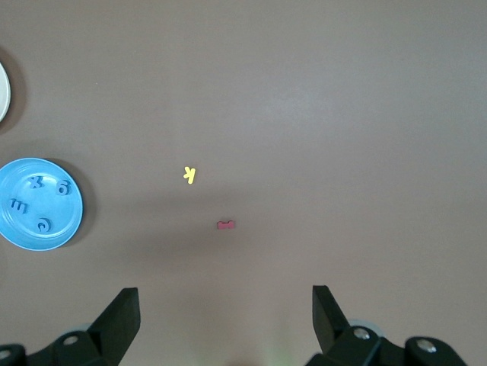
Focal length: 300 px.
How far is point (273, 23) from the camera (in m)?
0.583
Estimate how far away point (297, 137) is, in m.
0.614
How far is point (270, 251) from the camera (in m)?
0.648
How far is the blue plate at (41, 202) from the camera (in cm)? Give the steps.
Physical size ≈ 19.3 cm
Edge pixels: (41, 159), (41, 250)
Size in pixels = 250 - 159 = 91 px
Distance = focal length × physical size / size in pixels = 300 × 19.3 / 91 = 63.6 cm
